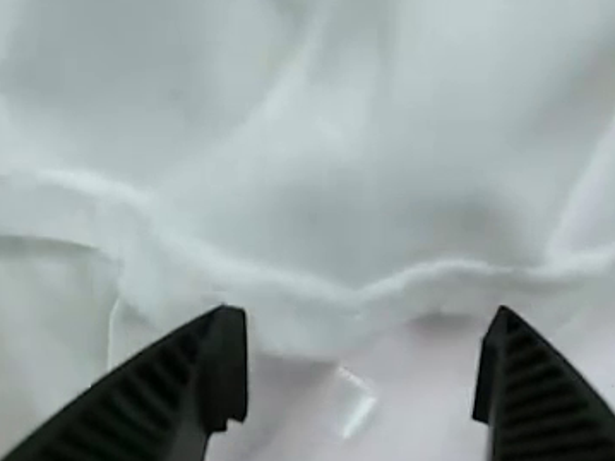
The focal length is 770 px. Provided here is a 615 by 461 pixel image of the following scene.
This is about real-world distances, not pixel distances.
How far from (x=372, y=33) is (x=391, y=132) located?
0.02 meters

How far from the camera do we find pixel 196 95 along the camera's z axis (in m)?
0.17

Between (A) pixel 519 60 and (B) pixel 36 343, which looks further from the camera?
(B) pixel 36 343

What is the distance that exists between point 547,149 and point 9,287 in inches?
5.19

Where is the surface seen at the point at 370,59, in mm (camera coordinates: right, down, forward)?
(13, -34, 155)

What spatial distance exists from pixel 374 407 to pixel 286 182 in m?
0.06

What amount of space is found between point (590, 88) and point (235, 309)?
8.0cm

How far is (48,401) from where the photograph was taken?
20.0cm

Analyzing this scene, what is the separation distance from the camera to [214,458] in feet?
0.64

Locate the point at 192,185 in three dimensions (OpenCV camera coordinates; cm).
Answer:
(-2.6, -1.0, 17.1)

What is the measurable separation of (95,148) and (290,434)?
83 mm

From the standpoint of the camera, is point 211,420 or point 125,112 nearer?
point 211,420

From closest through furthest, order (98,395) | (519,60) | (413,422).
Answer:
(98,395), (519,60), (413,422)

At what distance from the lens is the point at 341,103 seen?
0.16 m

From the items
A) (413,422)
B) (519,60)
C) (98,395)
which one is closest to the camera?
(98,395)

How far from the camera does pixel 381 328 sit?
175mm

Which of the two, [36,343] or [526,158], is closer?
[526,158]

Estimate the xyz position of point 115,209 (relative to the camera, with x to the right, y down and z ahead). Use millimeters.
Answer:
(-44, -5, 177)

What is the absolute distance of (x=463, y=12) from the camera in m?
0.15

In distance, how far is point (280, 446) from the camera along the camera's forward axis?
191mm

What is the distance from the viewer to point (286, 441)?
19.0cm

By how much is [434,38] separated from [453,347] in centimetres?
6.9

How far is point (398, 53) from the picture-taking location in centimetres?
15.2
